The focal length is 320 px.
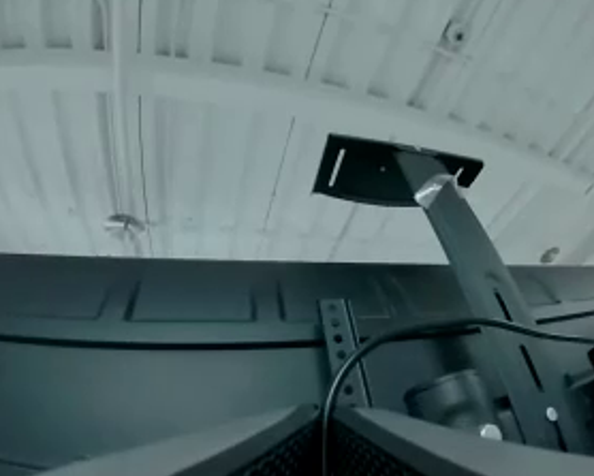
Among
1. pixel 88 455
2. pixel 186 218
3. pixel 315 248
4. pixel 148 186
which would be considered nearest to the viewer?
pixel 88 455

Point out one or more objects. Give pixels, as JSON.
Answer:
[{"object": "cable", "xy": [325, 442]}]

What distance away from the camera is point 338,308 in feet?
0.983

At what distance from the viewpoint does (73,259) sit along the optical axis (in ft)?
1.120

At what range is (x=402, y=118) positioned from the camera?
1.471 meters

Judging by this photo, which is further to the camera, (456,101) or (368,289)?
(456,101)

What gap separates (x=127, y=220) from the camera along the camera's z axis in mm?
1408

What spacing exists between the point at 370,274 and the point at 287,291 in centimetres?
11.9

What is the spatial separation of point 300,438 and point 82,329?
0.271m

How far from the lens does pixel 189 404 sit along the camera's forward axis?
0.243 metres

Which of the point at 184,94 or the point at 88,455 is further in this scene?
the point at 184,94

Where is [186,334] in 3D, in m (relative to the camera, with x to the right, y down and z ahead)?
(-0.104, 0.090, 0.290)

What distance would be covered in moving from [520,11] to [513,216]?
1.650m

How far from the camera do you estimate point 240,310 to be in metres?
0.324

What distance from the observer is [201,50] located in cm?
124.9

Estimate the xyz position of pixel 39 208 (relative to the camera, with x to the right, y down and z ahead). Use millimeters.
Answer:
(-1581, -197, 1718)

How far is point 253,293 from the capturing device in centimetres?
34.6

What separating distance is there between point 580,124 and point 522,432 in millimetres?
2481
